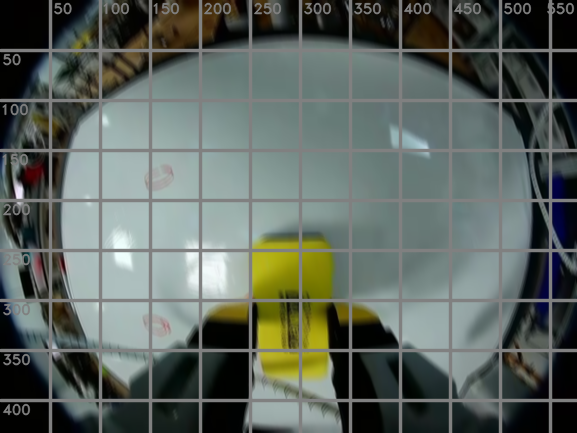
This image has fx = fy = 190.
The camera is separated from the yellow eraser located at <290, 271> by 4 inches.
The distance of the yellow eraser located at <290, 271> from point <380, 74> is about 7 inches.
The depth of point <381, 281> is 5 inches.
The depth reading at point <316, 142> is 5 inches.
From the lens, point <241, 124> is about 5 inches away.
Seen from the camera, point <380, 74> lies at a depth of 5 inches.
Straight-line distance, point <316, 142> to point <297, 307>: 4 inches.
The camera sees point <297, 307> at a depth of 4 inches.
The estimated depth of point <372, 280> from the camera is 5 inches.
